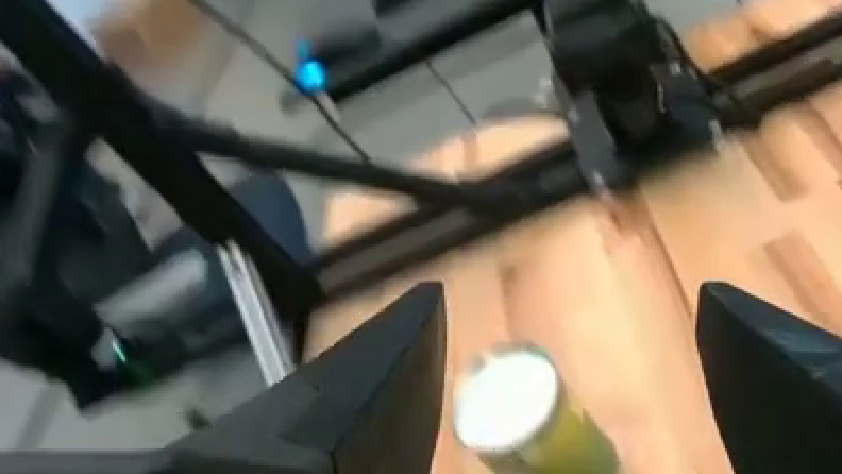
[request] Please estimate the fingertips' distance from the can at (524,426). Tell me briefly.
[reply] roughly 27.1 centimeters
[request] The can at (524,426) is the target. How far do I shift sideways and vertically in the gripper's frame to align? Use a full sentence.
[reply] It's 0.8 centimeters to the left and 18.6 centimeters down in the gripper's frame.
